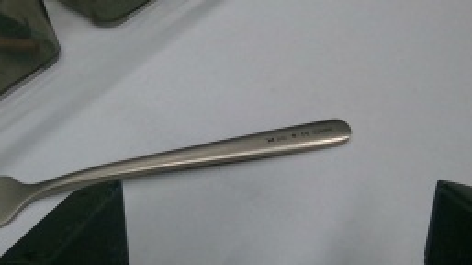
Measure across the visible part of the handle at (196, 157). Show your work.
Actual span ≈ 12.7 cm
Endpoints: (41, 186), (350, 129)
Apparent span = √((350 - 41)² + (186 - 129)²) = 314 px
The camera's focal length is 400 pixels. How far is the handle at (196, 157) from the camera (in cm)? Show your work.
Depth = focal length · actual span / apparent span = 400 · 12.7 / 314 = 16.2 cm
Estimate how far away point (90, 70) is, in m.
0.189
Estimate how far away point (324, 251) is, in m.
0.144
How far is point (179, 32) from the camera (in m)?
0.208
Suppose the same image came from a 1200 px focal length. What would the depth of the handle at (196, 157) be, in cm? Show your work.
Depth = focal length · actual span / apparent span = 1200 · 12.7 / 314 = 48.5 cm
